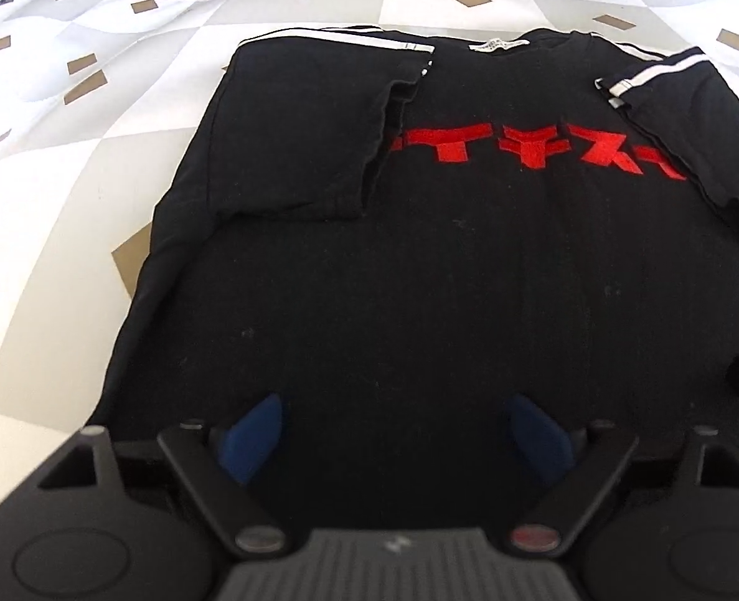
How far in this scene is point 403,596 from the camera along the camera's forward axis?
0.161ft

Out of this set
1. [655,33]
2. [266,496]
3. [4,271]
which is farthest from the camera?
[655,33]

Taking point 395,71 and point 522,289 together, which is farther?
point 395,71

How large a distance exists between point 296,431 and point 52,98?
55.7 centimetres

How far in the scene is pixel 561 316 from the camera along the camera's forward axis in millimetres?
177

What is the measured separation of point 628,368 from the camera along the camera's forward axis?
16.3 centimetres

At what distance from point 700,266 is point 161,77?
40.0cm

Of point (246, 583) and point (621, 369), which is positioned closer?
point (246, 583)

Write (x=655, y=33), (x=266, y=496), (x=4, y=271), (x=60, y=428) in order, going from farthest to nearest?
1. (x=655, y=33)
2. (x=4, y=271)
3. (x=60, y=428)
4. (x=266, y=496)

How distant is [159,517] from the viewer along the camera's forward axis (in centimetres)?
6.2

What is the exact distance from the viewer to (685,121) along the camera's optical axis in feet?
0.782

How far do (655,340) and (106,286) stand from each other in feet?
0.838

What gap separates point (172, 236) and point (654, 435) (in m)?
0.220

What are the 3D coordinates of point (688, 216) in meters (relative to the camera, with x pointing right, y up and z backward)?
(0.170, 0.045, -0.203)

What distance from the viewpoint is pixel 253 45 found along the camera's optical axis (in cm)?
27.8

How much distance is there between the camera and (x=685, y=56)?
253 mm

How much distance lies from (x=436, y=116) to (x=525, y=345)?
0.470ft

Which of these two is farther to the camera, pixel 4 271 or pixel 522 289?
pixel 4 271

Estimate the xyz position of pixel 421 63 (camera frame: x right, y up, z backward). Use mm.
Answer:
(31, 149, -264)

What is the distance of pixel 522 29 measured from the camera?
14.71 inches

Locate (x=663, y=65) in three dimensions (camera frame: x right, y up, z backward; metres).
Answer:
(0.208, 0.169, -0.252)

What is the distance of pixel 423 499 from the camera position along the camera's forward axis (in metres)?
0.143

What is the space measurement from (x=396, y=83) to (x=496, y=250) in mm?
122
